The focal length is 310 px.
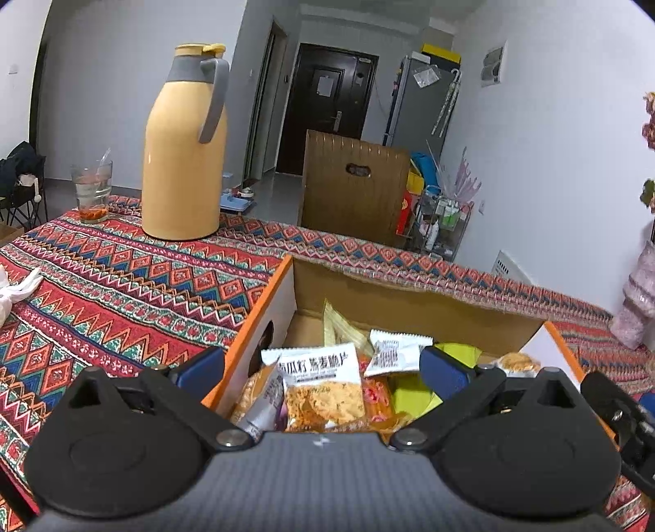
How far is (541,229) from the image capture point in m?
1.073

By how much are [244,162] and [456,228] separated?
2.462 metres

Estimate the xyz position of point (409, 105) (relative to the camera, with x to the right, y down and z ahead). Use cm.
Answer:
(81.5, -158.0, 250.1)

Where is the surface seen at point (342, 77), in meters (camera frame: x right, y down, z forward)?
(0.294, -2.939, 3.912)

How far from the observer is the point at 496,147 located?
157.5cm

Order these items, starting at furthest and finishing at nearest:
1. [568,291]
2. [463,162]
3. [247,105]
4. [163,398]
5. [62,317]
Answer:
[247,105], [463,162], [568,291], [62,317], [163,398]

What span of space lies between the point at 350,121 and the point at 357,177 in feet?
12.351

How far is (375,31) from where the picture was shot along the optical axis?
3.420m

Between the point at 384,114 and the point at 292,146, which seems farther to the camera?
the point at 292,146

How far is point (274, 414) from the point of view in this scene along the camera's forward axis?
152 mm

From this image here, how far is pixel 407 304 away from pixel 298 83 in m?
4.715

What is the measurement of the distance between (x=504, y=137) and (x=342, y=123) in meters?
3.256

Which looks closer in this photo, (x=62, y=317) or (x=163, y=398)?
(x=163, y=398)

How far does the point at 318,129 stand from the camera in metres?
4.331

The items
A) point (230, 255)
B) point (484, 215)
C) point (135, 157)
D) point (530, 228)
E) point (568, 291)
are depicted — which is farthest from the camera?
point (135, 157)

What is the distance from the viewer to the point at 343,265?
0.485 meters

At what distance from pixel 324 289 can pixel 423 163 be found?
2419mm

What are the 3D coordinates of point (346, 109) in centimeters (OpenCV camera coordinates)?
(36.5, -246.9, 415.9)

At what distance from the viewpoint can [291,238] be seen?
1.726 feet

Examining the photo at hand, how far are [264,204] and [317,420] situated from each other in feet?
10.092

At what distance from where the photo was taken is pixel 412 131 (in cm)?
261.6

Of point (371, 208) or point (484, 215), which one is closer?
point (371, 208)

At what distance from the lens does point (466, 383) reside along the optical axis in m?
0.098
